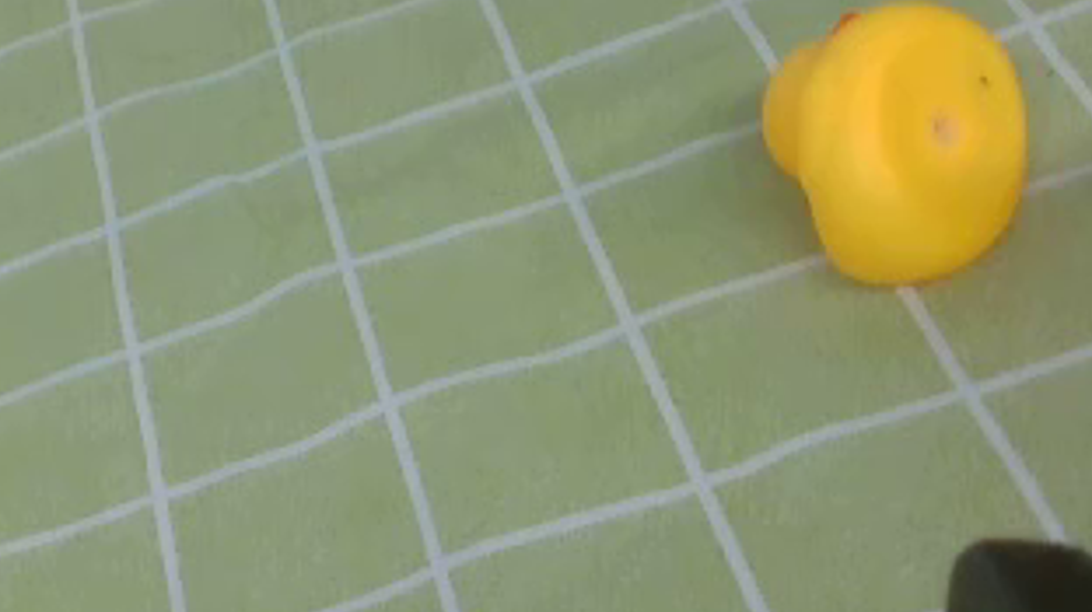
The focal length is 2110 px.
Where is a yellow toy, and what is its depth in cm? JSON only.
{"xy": [901, 145], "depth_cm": 36.5}
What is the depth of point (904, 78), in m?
0.368
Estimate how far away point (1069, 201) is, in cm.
37.8
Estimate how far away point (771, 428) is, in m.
0.363
